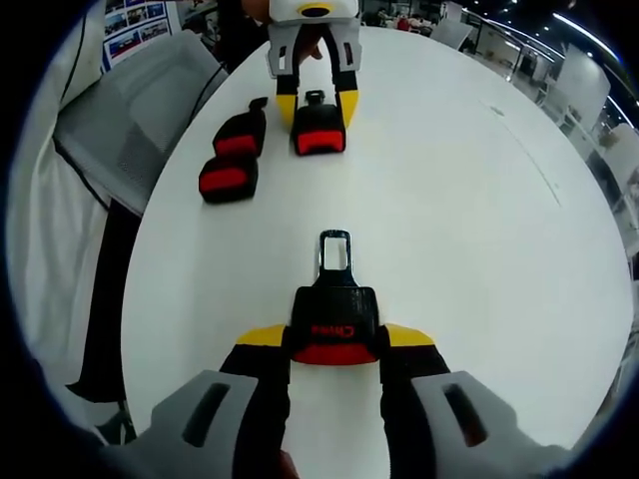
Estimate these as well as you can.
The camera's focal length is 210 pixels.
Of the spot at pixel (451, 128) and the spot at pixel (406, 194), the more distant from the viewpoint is the spot at pixel (451, 128).
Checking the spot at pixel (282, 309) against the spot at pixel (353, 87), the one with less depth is the spot at pixel (282, 309).
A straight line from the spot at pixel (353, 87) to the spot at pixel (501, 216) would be twenty-one centimetres long.
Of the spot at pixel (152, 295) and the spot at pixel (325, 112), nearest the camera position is the spot at pixel (152, 295).
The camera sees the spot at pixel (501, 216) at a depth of seventeen centimetres.
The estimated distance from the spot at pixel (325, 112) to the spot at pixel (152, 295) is twenty-four centimetres.
